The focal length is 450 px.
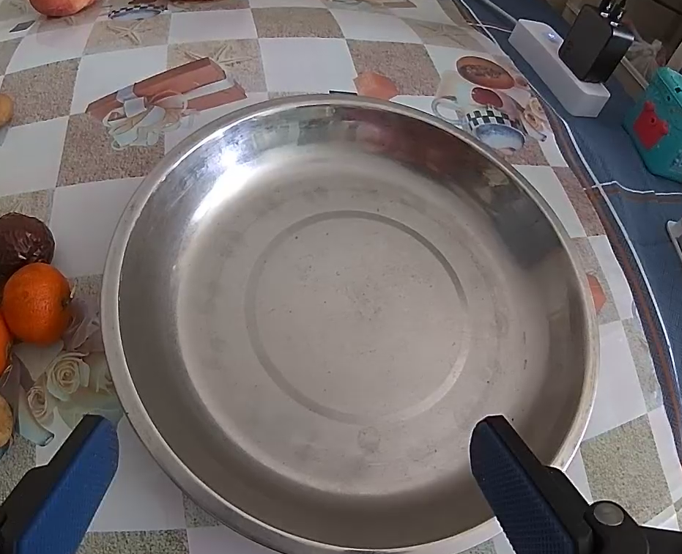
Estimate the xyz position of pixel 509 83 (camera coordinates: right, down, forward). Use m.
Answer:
(0.138, -0.154, 0.321)

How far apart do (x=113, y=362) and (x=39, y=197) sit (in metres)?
0.130

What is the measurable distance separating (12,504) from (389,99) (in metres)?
0.297

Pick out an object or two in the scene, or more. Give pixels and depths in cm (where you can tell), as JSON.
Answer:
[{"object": "empty steel bowl", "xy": [572, 304], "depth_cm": 21.0}, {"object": "teal box", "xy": [673, 131]}]

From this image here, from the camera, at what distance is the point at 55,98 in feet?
0.786

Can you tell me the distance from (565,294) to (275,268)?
0.491ft

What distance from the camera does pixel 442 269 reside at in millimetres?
235

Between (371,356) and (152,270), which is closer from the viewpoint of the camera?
(152,270)

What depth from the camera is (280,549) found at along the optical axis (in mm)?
129

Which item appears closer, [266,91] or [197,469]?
[197,469]

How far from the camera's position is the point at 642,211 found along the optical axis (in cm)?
30.5

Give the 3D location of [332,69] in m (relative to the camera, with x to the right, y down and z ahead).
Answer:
(-0.003, -0.143, 0.288)

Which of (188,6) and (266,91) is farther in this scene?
(188,6)

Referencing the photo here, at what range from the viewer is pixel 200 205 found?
21.1 centimetres

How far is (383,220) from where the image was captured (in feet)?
0.795

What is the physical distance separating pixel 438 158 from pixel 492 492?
0.197 metres

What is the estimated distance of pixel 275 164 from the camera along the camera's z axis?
0.777 feet

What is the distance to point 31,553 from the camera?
0.053 m
